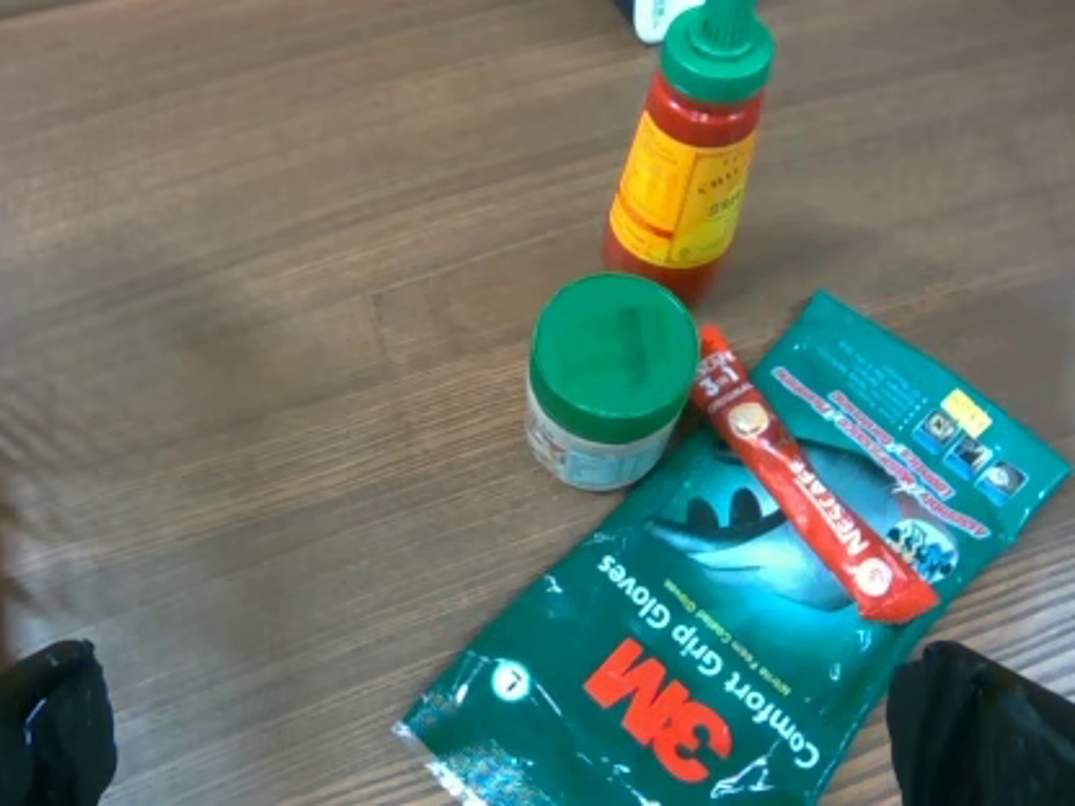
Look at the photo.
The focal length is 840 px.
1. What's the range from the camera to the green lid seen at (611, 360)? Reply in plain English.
Roughly 324 mm from the viewpoint.
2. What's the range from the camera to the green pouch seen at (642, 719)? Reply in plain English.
Roughly 326 mm from the viewpoint.
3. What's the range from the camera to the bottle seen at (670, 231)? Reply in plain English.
Roughly 368 mm from the viewpoint.
